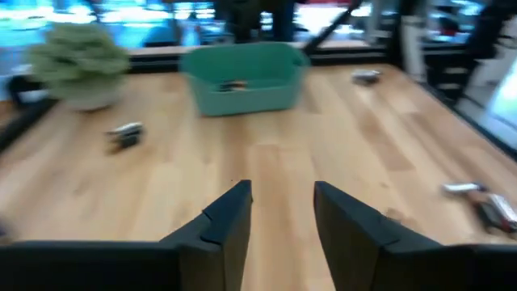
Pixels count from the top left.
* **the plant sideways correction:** Left 11.3 inches.
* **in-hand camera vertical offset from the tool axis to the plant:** Up 1.8 inches.
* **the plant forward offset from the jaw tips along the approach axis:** 12.4 inches.
